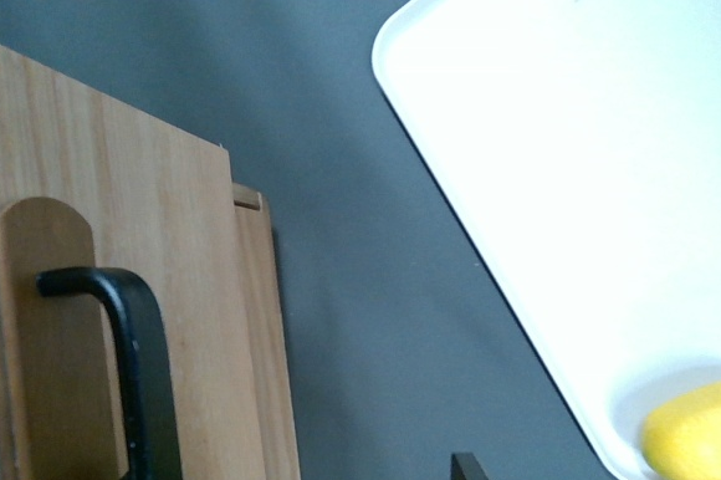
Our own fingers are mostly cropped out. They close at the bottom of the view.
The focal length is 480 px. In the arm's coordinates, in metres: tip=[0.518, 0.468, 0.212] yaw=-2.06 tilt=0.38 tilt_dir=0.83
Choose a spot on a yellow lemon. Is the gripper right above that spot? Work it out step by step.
Yellow lemon: pixel (684, 433)
Going straight down, the gripper lands at: (433, 354)
Gap right in the picture: about 0.154 m
Gap up in the picture: about -0.035 m
Picture right, in the arm's axes = (cos(yaw), sin(yaw)) = (cos(-2.06), sin(-2.06)) = (-0.470, -0.883)
Picture up, in the arm's axes = (-sin(yaw), cos(yaw)) = (0.883, -0.470)
Move = gap right * picture right + gap up * picture up = 0.154 * (-0.470, -0.883) + (-0.035) * (0.883, -0.470) = (-0.103, -0.120) m
Goal = tip + move = (0.518, 0.468) + (-0.103, -0.120) = (0.415, 0.348) m
Length of the move = sqrt((-0.103)^2 + (-0.120)^2) = 0.158 m
Lined up (within 0.02 m)? 0.158 >= 0.02, so no
